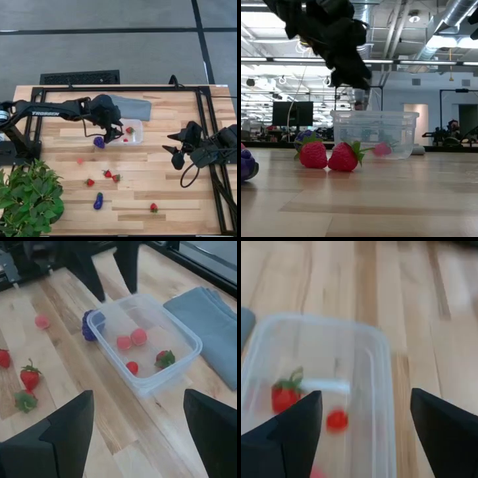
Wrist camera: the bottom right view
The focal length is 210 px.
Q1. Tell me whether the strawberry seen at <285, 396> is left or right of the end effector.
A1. left

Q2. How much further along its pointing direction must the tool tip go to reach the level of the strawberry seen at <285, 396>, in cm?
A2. 9.5

